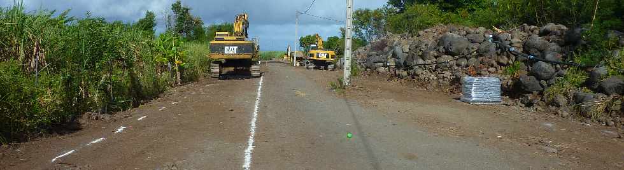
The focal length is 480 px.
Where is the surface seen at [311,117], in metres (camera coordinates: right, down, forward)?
(-0.02, 0.75, 11.17)

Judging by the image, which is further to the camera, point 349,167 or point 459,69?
point 459,69

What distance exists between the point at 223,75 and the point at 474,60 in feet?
42.7

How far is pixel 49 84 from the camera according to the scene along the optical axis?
29.1ft

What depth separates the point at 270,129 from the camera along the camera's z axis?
9.48 meters

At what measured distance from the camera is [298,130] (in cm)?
942

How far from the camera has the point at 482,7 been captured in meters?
33.8

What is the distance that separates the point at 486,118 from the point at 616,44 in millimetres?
5338

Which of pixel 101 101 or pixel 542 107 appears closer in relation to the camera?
pixel 101 101

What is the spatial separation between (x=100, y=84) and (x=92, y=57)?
707 mm

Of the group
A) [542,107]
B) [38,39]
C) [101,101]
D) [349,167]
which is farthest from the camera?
[542,107]

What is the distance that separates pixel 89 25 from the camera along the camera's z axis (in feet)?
35.2

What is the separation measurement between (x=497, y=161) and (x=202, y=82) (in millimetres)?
16352

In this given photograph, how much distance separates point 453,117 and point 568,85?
3.99 meters

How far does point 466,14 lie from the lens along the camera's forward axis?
1480 inches

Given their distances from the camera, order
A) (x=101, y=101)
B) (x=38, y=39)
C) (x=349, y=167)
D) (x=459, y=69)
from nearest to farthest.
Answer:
(x=349, y=167) → (x=38, y=39) → (x=101, y=101) → (x=459, y=69)

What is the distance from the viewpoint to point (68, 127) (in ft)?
30.4

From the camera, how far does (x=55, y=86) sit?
8945 mm

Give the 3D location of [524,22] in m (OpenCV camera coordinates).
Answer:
(9.32, -2.73, 21.20)

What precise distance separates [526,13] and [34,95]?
62.2 feet

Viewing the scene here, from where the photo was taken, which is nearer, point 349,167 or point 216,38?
point 349,167

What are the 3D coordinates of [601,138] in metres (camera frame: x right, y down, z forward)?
(5.46, 1.01, 9.15)

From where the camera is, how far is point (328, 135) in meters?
9.00
